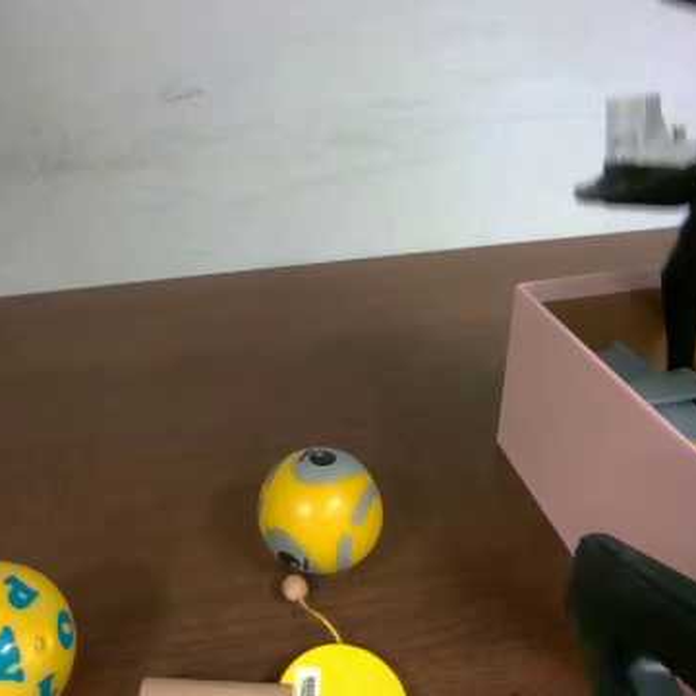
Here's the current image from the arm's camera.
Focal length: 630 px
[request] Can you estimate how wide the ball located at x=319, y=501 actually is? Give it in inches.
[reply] 2.1
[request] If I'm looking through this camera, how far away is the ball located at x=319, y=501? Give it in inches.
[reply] 10.6
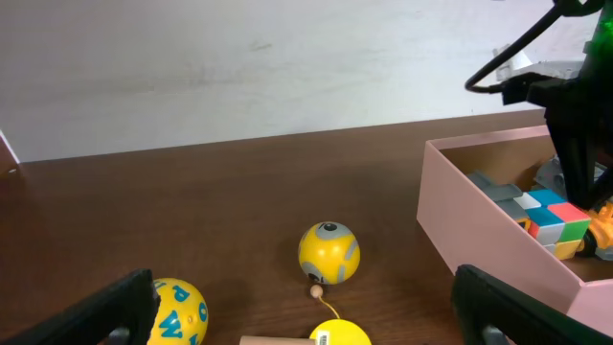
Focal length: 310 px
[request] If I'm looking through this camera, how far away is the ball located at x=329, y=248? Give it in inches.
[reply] 10.6
